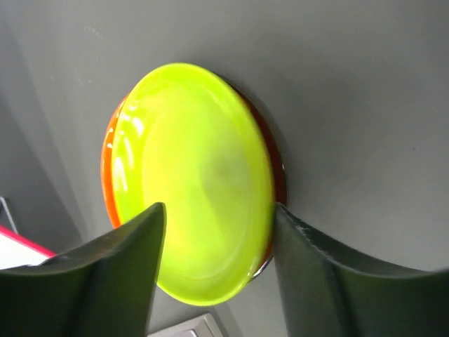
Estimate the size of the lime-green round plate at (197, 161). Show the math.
True size ~ 14.8 cm
Opposite edges: (173, 64), (212, 304)
Apparent size = sqrt((212 - 173)**2 + (304 - 64)**2) = 243 px
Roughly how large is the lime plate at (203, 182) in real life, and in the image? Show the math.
True size ~ 14.8 cm
Opposite edges: (184, 63), (201, 304)
Apparent size = sqrt((201 - 184)**2 + (304 - 63)**2) = 242 px
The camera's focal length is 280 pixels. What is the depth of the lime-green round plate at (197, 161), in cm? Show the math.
Depth = focal length * true size / apparent size = 280 * 14.8 / 243 = 17.1 cm
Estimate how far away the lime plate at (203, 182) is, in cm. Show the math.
Depth = focal length * true size / apparent size = 280 * 14.8 / 242 = 17.1 cm
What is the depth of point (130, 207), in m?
0.214
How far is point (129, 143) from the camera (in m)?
0.202
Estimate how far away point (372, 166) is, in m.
0.146
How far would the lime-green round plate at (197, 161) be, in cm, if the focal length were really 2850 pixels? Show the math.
Depth = focal length * true size / apparent size = 2850 * 14.8 / 243 = 173.6 cm
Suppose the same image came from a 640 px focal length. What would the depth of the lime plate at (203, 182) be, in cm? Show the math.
Depth = focal length * true size / apparent size = 640 * 14.8 / 242 = 39.1 cm
